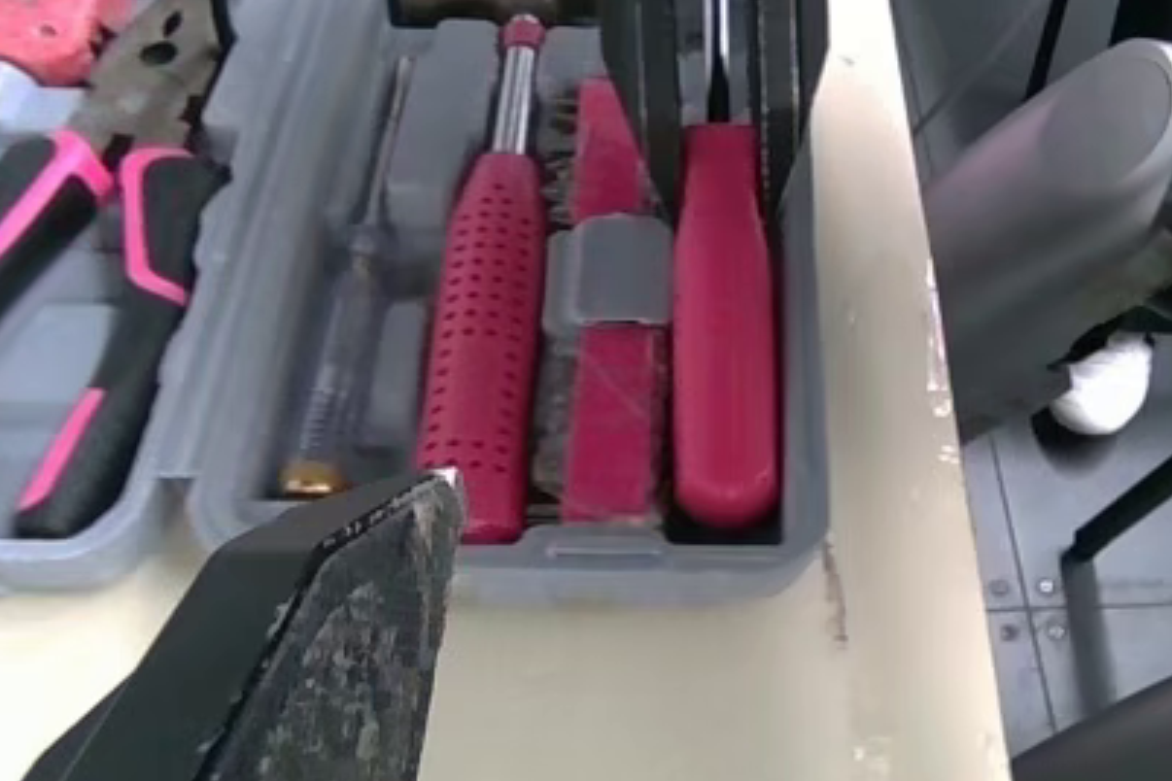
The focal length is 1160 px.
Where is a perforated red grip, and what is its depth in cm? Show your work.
Location: (485, 333)
Edge pixels: (432, 343), (537, 351)
Apparent span = √((537 − 432)² + (351 − 343)²) = 105 px
Real span ≈ 2.1 cm
Distance = focal length × real span ÷ apparent span = 1160 × 2.1 ÷ 105 = 23.2 cm
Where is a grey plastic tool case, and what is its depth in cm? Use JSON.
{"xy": [809, 435], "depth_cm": 23.0}
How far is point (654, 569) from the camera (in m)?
0.209
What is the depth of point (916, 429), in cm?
25.0
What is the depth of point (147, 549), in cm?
21.3
